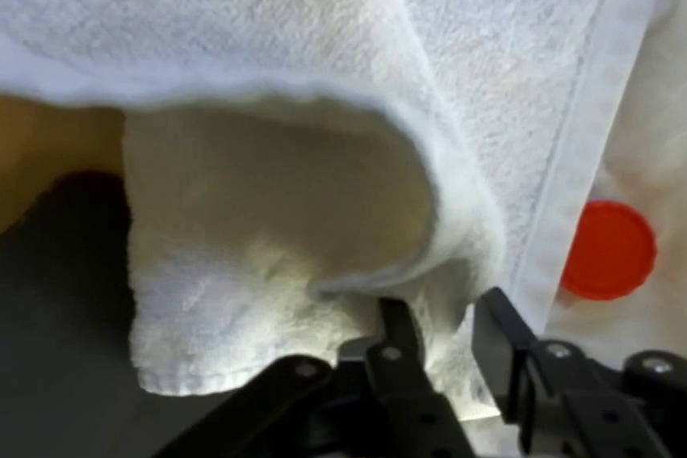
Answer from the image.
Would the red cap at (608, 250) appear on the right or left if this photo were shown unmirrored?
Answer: right
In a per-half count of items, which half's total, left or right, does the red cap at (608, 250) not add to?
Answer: left
